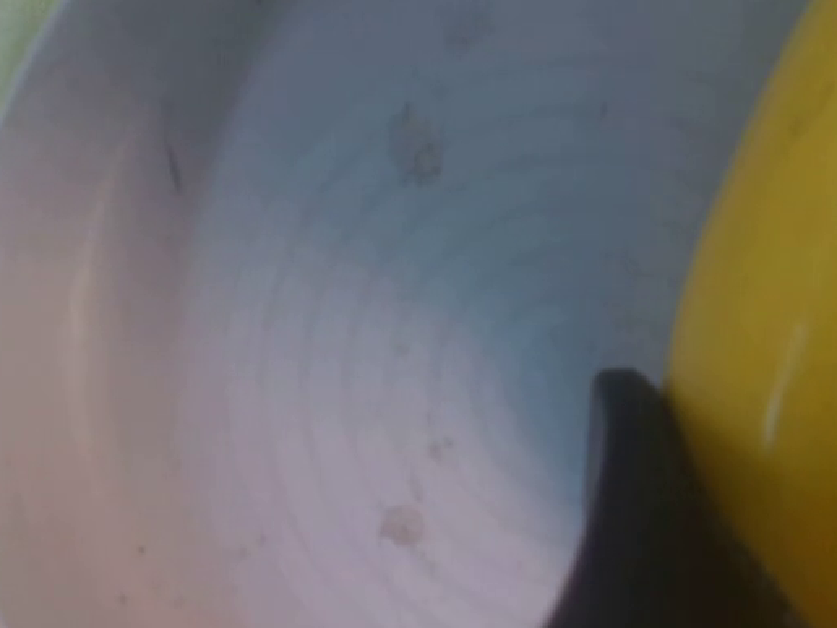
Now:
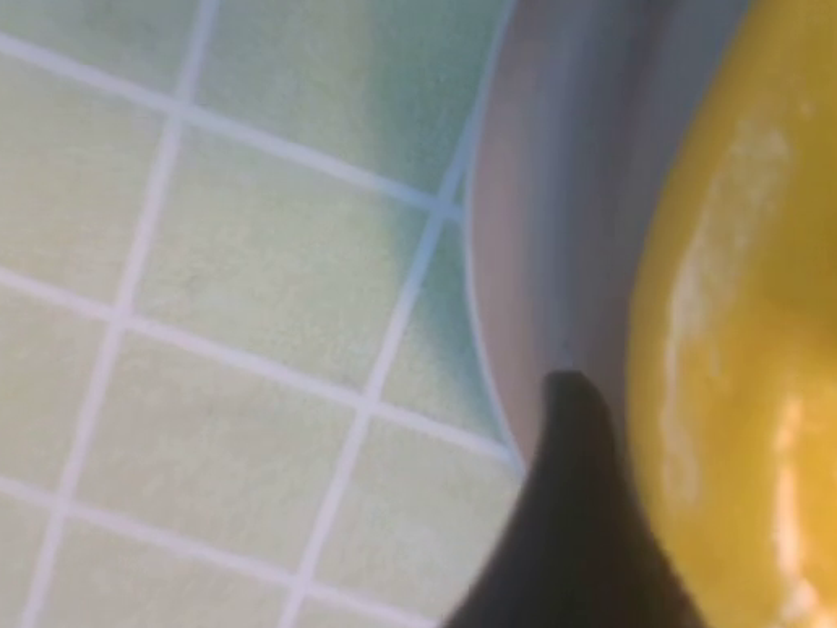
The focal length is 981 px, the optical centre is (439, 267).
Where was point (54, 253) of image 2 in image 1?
out of view
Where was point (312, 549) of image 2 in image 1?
out of view
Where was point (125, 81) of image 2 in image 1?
out of view
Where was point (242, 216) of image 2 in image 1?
out of view
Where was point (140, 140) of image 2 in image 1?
out of view
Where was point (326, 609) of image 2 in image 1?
out of view
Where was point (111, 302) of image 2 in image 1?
out of view
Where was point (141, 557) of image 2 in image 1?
out of view
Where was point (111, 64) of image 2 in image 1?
out of view
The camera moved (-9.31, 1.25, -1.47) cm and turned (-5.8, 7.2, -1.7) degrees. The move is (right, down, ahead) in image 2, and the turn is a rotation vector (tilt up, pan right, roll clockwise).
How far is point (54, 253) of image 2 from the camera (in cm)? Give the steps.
In image 1: out of view, so can't triangulate
Depth by eye ≈ 19.2 cm
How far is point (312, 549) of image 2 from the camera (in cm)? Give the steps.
In image 1: out of view, so can't triangulate
Depth by eye ≈ 20.6 cm
